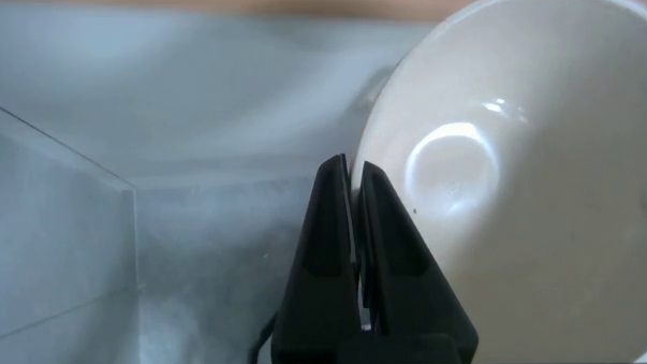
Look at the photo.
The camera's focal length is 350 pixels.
distance from camera to the point at (x=45, y=155)? The point at (x=45, y=155) lies at roughly 45.9 centimeters from the camera.
distance from camera to the point at (x=60, y=120)? The point at (x=60, y=120) lies at roughly 34.3 centimeters from the camera.
distance from camera to the point at (x=123, y=64)? The point at (x=123, y=64) lies at roughly 25.5 centimeters from the camera.
distance from camera to the point at (x=258, y=252)? The point at (x=258, y=252) lies at roughly 90.5 centimeters from the camera.
